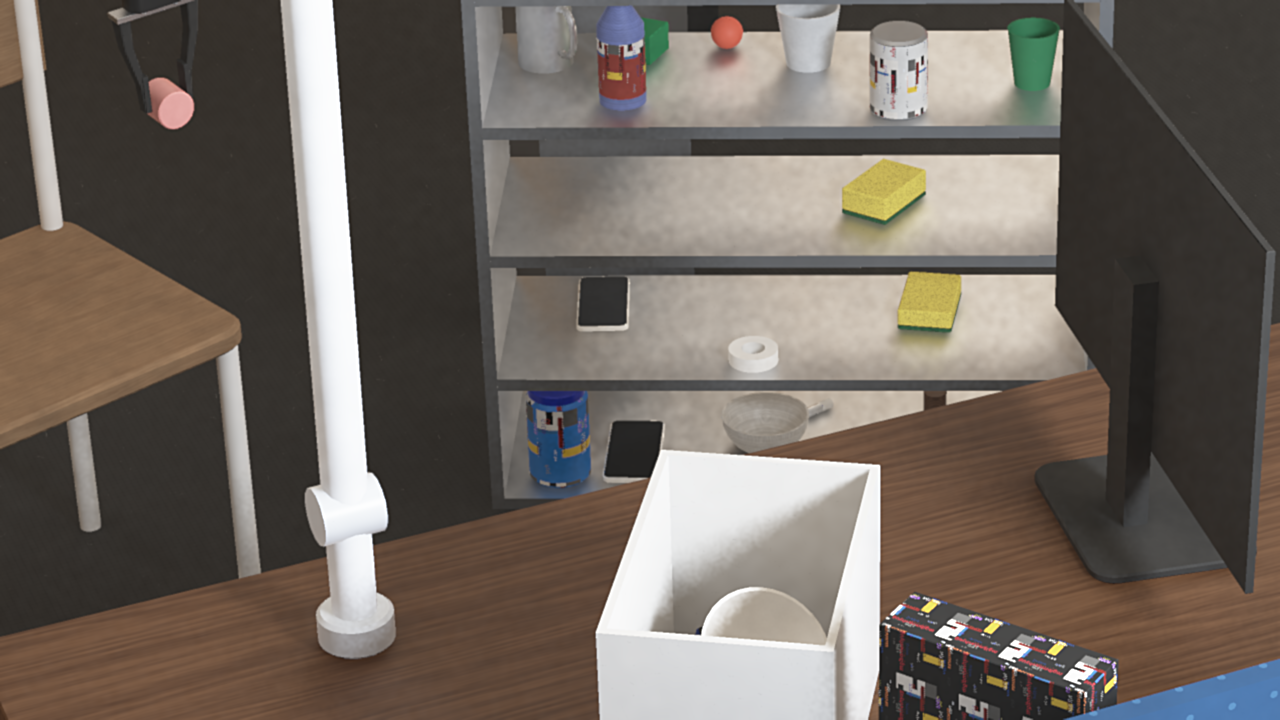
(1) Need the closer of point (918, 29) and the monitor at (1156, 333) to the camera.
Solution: monitor at (1156, 333)
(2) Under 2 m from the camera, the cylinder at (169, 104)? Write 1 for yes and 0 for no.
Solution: 0
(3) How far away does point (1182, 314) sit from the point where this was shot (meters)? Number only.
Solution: 3.24
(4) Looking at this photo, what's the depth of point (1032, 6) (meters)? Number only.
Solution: 6.17
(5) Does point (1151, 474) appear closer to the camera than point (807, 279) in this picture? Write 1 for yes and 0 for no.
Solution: 1
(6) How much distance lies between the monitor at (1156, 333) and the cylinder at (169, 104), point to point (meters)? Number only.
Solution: 1.00
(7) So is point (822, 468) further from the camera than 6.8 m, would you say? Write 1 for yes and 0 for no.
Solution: 0
